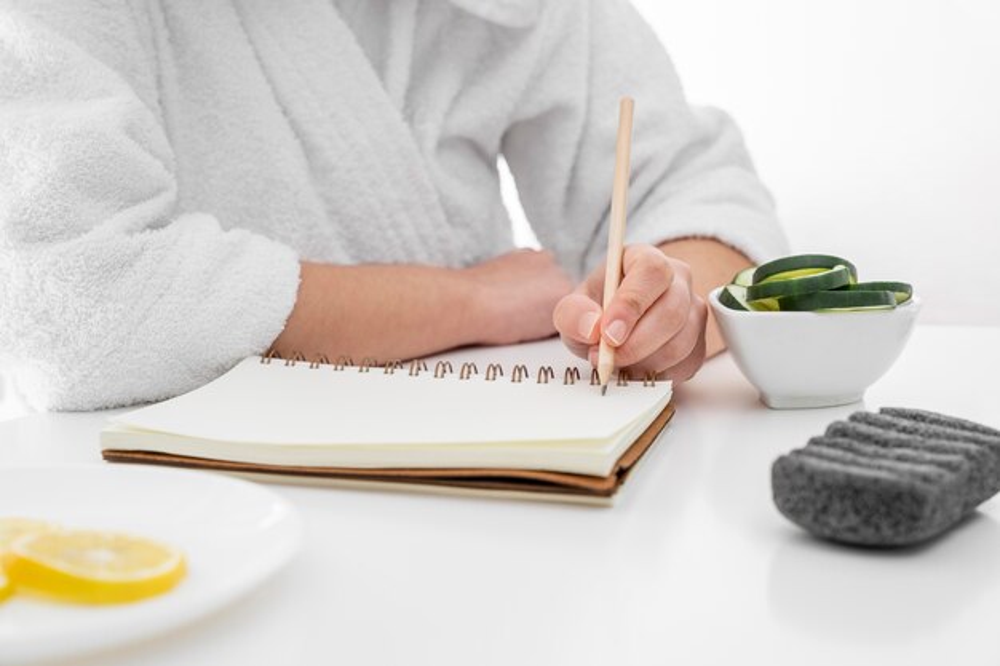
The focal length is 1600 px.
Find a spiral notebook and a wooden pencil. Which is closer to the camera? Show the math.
Spiral notebook: at (408, 422), depth ~ 77.8 cm
Wooden pencil: at (617, 235), depth ~ 91.0 cm
Compare the depths: 77.8 < 91.0
Answer: spiral notebook
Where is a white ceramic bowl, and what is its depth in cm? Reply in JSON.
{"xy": [813, 350], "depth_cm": 87.1}
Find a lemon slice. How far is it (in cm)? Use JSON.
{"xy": [93, 566], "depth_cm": 60.6}
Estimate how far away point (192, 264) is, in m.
0.961
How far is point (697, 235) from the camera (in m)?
1.175
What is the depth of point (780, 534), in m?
0.689
